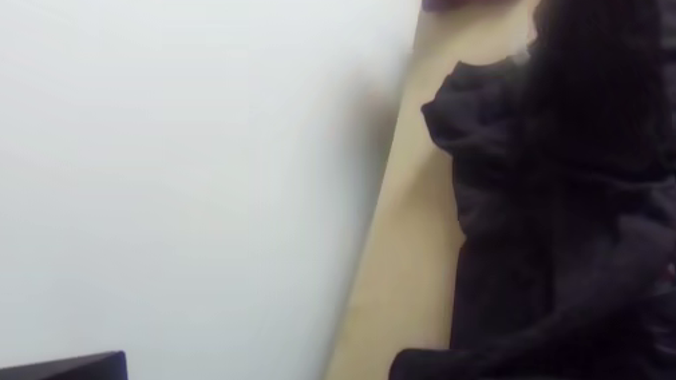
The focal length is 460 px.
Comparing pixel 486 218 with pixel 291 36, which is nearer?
pixel 486 218

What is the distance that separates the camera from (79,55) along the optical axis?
45.6cm

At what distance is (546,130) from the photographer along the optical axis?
29.6 centimetres

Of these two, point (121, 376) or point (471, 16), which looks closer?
point (121, 376)

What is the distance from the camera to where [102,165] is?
1.442ft

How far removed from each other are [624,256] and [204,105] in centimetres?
47.2

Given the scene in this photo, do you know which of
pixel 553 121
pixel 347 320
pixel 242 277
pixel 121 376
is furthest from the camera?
pixel 242 277

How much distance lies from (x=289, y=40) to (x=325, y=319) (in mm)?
397

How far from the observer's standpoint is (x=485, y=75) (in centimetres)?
41.8

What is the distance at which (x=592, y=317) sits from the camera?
0.211 meters

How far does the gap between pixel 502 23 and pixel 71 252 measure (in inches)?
20.08

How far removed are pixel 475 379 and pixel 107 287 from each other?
0.419 m

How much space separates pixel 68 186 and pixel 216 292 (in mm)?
195

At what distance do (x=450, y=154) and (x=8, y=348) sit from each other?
0.440 meters

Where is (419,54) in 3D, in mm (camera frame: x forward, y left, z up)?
(596, -113, 182)

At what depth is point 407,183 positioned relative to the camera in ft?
1.526

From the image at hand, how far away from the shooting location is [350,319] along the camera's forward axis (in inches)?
16.62

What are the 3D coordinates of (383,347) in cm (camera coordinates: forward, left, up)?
(36.2, -4.0, -12.7)

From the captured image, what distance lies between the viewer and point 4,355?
0.323 metres

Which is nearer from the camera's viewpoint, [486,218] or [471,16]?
[486,218]

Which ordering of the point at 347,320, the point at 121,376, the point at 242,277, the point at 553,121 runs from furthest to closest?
the point at 242,277 → the point at 347,320 → the point at 553,121 → the point at 121,376

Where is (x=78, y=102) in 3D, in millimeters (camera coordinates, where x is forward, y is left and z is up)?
(441, 277, 104)

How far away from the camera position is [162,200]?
18.55 inches
